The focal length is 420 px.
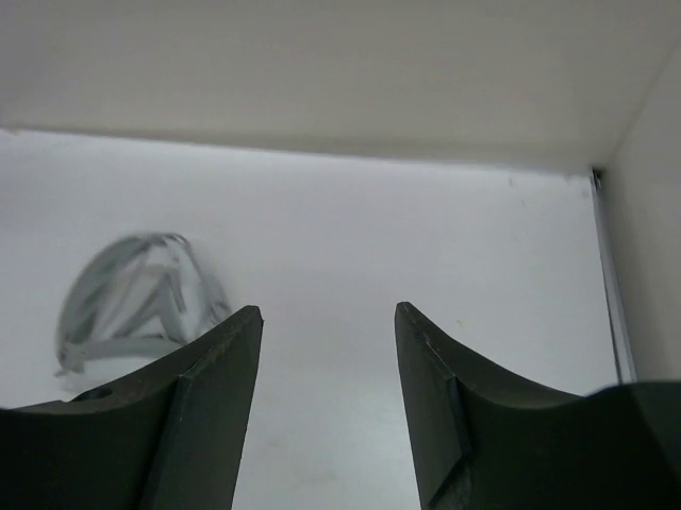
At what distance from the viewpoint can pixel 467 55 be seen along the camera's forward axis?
0.53 meters

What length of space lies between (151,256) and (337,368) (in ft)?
0.91

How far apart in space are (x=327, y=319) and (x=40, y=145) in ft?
2.21

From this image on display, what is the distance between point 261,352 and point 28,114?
677mm

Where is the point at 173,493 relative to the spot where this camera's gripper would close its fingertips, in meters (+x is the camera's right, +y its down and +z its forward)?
(-0.025, 0.022, -0.076)

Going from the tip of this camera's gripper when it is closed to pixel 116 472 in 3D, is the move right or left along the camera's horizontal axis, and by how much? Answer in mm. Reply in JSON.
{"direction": "left", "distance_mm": 26}

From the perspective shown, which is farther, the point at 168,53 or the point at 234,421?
the point at 168,53

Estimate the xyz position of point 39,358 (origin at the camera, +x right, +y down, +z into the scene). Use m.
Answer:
(-0.384, 0.128, 0.527)

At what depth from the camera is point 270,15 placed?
0.54m

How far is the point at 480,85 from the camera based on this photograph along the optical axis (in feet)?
1.85

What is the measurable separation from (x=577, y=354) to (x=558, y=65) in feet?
1.16

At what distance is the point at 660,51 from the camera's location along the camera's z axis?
1.598 ft

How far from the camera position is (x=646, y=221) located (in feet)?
1.71

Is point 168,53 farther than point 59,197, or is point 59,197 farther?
point 59,197

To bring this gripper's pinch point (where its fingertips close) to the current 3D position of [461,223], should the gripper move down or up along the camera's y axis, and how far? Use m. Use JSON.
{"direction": "up", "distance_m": 0.067}

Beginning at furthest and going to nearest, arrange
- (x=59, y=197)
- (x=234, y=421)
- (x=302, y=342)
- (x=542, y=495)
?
(x=59, y=197) > (x=302, y=342) > (x=234, y=421) > (x=542, y=495)

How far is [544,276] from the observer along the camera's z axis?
52.7 cm

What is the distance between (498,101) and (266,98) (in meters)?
0.34

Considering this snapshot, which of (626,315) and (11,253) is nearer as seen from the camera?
(626,315)

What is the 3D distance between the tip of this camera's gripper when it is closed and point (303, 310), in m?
0.39

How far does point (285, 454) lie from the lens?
1.429 ft

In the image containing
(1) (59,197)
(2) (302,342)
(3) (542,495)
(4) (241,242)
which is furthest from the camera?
(1) (59,197)

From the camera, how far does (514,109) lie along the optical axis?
0.58 metres

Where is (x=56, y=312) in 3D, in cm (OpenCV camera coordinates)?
(-38.8, 7.4, 56.5)

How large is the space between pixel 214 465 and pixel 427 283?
0.47m

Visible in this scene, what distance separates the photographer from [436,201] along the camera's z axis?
61.6 cm

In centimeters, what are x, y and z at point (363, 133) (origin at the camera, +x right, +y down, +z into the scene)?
(3.3, -19.8, 66.6)
